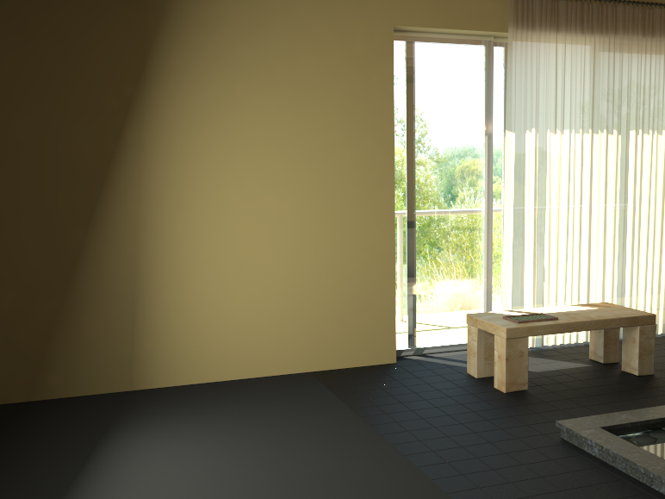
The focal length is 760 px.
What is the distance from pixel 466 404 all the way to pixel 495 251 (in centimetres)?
171

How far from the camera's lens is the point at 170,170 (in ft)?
15.7

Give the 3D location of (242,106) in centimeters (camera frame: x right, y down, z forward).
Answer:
(-57, -90, 488)

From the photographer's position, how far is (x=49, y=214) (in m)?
4.60

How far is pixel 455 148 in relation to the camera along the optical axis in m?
5.54

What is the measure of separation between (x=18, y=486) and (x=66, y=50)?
97.7 inches

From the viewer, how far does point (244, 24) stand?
4.84 m

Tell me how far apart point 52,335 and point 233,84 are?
1.88 meters

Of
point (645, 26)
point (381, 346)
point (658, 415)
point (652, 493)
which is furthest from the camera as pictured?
point (645, 26)

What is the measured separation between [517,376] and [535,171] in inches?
66.0

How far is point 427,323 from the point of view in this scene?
5594 mm

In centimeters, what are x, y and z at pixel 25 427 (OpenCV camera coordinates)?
(-164, 95, 419)

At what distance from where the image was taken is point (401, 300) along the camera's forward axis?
18.1ft

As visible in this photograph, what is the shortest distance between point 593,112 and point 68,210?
373cm

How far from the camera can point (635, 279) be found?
5.89 metres

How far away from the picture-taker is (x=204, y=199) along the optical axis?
486 cm

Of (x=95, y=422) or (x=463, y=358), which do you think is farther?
(x=463, y=358)

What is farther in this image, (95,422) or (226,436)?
(95,422)

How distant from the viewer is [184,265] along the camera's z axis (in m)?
4.86

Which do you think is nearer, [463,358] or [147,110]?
[147,110]

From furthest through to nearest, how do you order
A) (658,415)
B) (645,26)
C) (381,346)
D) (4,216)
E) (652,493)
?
1. (645,26)
2. (381,346)
3. (4,216)
4. (658,415)
5. (652,493)

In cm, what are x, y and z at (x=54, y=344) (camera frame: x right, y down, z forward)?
(-166, 57, 467)

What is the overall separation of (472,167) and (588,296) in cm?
135
